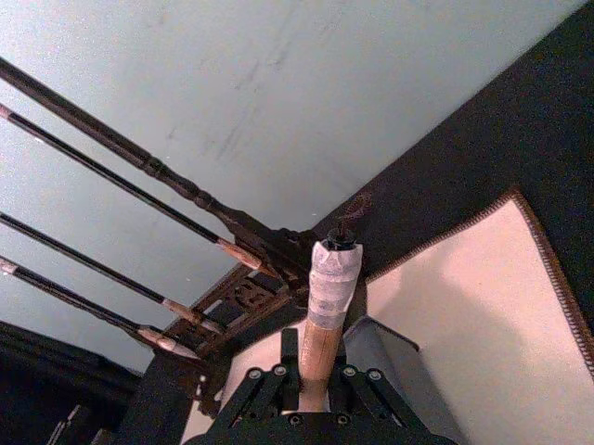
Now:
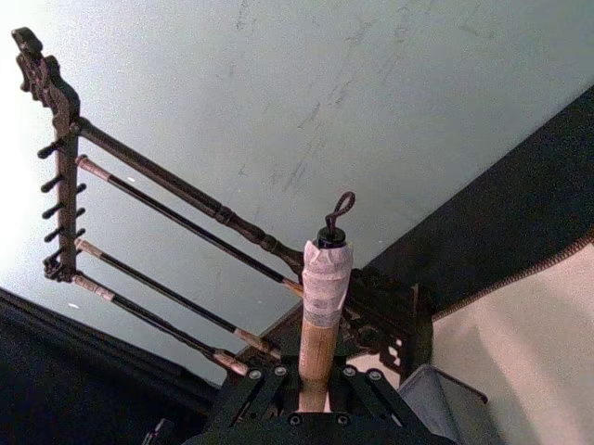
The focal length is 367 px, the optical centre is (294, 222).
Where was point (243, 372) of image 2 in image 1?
[172, 349]
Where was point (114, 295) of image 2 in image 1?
[17, 266]
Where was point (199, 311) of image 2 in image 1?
[122, 280]
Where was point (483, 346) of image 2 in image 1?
[414, 301]
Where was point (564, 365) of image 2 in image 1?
[488, 308]
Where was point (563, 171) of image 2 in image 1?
[487, 140]
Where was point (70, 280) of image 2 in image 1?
out of view
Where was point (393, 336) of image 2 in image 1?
hidden
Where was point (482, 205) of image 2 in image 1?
[413, 174]
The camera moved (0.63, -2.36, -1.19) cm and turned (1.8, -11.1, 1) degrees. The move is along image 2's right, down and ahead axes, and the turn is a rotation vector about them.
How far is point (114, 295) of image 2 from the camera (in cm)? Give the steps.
In image 1: (17, 266)
Lens distortion: small
Corrected for the turn = (17, 266) rotated by (-1.8, 11.1, -1) degrees = (115, 276)
Disparity in y = 276 - 295 = -19 px
Pixels from centre = 276 - 222 = 54 px
Depth = (focal length · move down - pixels from centre · move ahead) / disparity = (367 · (-2.36) - 54 · (-1.19)) / (-19) = (-866.12 - (-64.26)) / (-19) = -801.86 / (-19) = 42.2 cm
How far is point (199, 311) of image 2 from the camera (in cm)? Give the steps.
In image 1: (122, 280)
Lens distortion: small
Corrected for the turn = (122, 280) rotated by (-1.8, 11.1, -1) degrees = (203, 290)
Disparity in y = 290 - 311 = -21 px
Pixels from centre = 290 - 222 = 68 px
Depth = (focal length · move down - pixels from centre · move ahead) / disparity = (367 · (-2.36) - 68 · (-1.19)) / (-21) = (-866.12 - (-80.92)) / (-21) = -785.2 / (-21) = 37.4 cm
